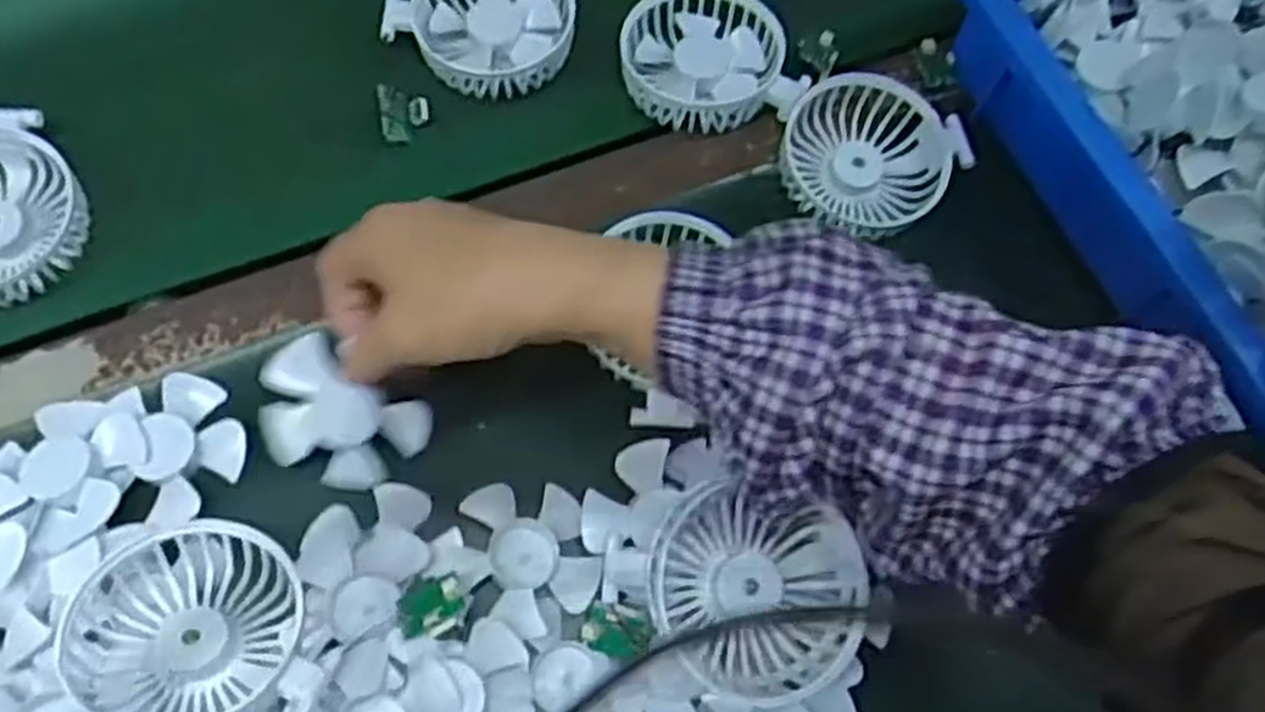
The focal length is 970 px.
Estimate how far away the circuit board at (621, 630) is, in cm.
41.9
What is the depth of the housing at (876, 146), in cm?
52.8
